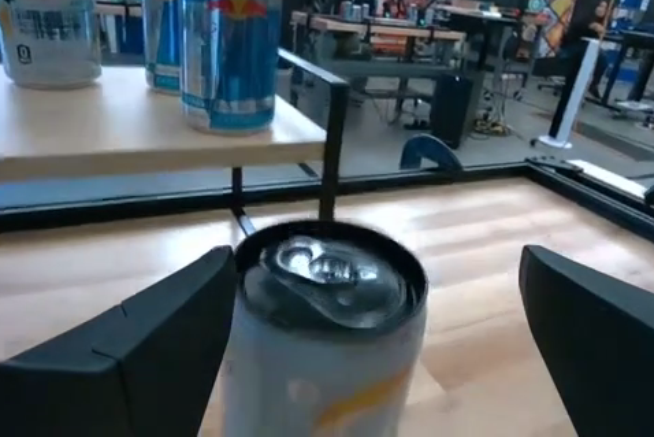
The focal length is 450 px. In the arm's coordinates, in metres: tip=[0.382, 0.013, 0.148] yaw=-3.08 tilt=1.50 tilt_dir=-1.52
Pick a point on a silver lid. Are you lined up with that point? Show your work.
Silver lid: pixel (331, 266)
Spot straight below the gripper: (360, 340)
Error right in the image ≈ -0.010 m
Error up in the image ≈ 0.024 m
Image right, in the arm's axes = (cos(yaw), sin(yaw)) = (cos(-3.08), sin(-3.08)) = (-0.998, -0.062)
Image up, in the arm's axes = (-sin(yaw), cos(yaw)) = (0.062, -0.998)
Move = error right · image right + error up · image up = -0.010 · (-0.998, -0.062) + 0.024 · (0.062, -0.998) = (0.011, -0.023) m
Goal = tip + move = (0.382, 0.013) + (0.011, -0.023) = (0.393, -0.010) m
Distance to move = √(0.011² + (-0.023)²) = 0.025 m
Lined up (within 0.02 m)? 0.025 ≥ 0.02, so no
